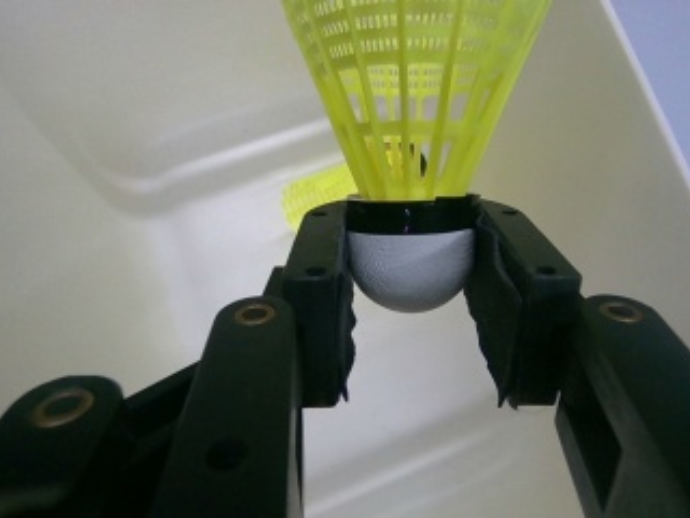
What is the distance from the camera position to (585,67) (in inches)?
10.78

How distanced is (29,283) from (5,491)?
0.765ft

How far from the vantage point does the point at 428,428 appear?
0.773 feet

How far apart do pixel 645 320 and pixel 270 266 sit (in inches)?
7.74

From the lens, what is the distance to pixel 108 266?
0.814 ft

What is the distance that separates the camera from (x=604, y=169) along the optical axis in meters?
0.264

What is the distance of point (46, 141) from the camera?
254 mm

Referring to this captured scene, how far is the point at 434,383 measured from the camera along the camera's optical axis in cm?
23.9

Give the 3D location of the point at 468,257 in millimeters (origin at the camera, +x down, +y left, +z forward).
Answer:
(0, -28, 103)

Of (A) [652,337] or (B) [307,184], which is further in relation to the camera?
(B) [307,184]

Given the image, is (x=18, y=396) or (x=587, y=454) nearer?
(x=587, y=454)

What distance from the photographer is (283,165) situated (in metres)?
0.257

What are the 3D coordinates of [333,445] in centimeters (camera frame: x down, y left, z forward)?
(9.3, 0.5, 23.4)

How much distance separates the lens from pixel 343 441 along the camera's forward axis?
9.24 inches

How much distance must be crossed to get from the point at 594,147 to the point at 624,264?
0.232ft

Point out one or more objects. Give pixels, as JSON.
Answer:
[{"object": "shuttlecock", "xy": [417, 98]}]

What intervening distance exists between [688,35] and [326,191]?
258 millimetres

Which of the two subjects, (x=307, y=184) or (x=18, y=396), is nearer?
(x=307, y=184)
